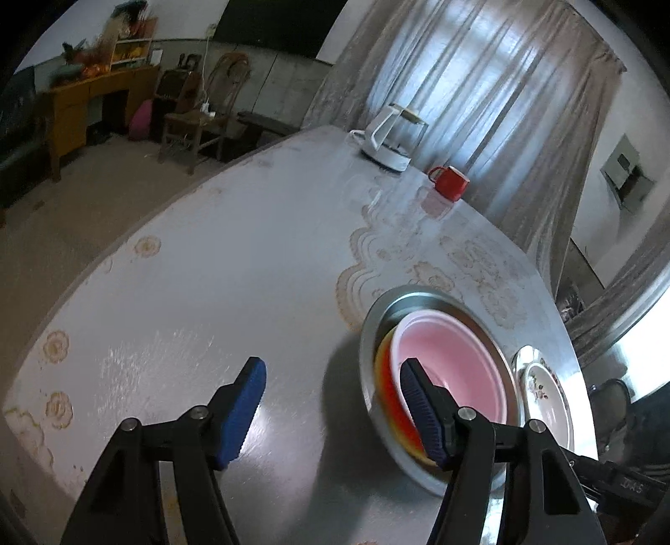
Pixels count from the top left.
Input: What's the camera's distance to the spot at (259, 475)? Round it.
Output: 12 cm.
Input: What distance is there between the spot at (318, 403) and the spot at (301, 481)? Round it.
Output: That's roughly 6 cm.
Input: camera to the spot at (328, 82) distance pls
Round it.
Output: Looks like 135 cm.
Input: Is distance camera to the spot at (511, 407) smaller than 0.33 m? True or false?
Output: true
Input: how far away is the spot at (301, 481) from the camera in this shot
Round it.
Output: Depth: 13 cm.
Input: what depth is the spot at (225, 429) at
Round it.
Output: Around 6 cm.
